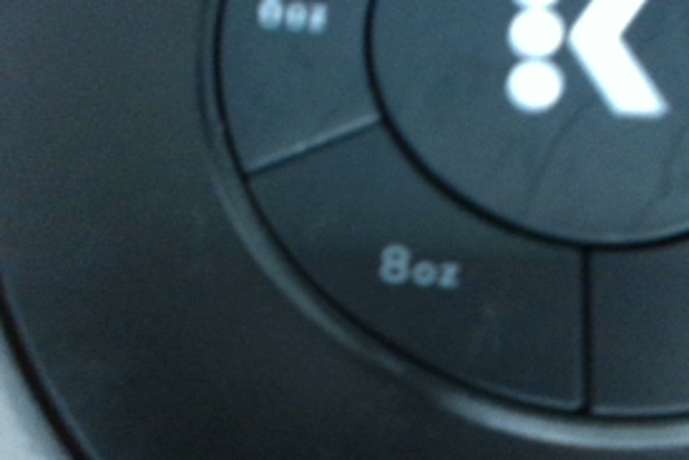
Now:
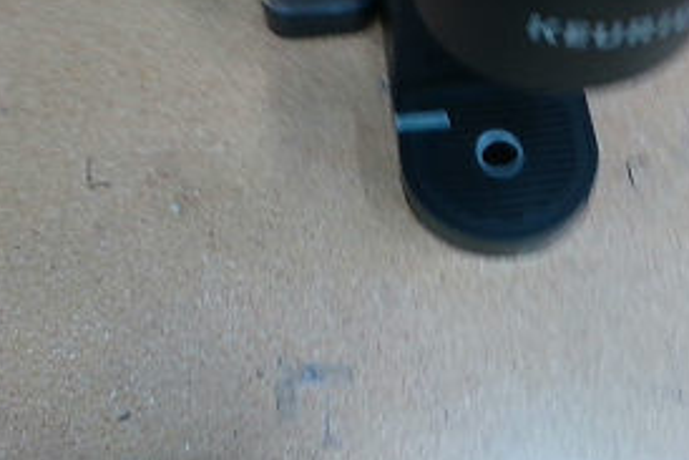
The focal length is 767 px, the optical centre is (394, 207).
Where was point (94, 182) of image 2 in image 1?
out of view
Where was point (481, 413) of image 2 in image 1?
out of view
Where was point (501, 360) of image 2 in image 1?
out of view
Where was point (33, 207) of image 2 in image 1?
out of view
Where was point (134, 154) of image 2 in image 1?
out of view
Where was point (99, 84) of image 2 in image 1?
out of view
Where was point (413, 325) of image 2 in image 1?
out of view
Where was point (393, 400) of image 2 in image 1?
out of view
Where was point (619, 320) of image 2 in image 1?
out of view
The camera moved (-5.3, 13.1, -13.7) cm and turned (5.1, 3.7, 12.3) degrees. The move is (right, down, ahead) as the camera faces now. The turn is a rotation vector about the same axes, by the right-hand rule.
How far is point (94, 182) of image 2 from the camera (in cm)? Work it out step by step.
Same point in image 1: out of view, so can't triangulate
Depth ≈ 48.3 cm
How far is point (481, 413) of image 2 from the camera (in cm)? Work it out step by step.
Same point in image 1: out of view, so can't triangulate
Depth ≈ 43.2 cm
